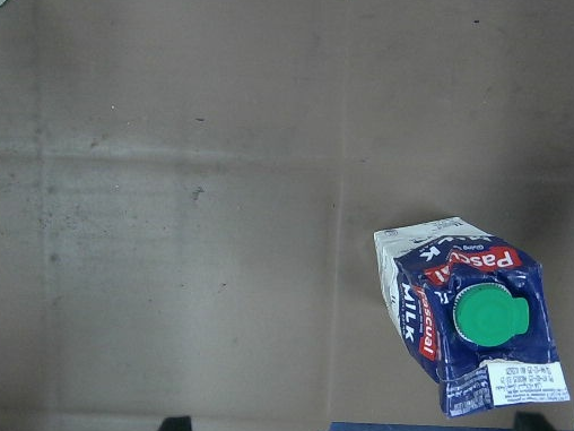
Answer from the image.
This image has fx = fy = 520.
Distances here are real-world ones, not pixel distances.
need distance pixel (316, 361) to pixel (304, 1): 0.306 m
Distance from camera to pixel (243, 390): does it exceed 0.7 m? no
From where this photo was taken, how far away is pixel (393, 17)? 0.430 m
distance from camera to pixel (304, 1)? 0.432 m
